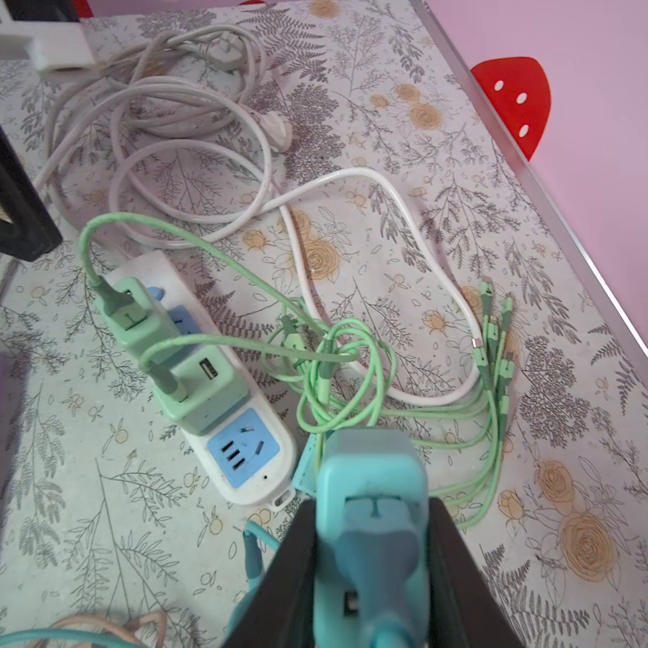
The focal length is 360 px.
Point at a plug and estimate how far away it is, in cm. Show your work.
Location: (214, 383)
Edge pixels: (178, 363), (223, 419)
Apparent span = sqrt((223 - 178)^2 + (419 - 363)^2) = 72 px
True span: about 4.4 cm
Depth = focal length * true span / apparent span = 360 * 4.4 / 72 = 22.0 cm
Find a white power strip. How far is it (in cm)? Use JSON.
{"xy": [268, 489], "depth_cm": 22.5}
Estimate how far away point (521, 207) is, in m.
0.378
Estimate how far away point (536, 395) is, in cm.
29.7
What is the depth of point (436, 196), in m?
0.371
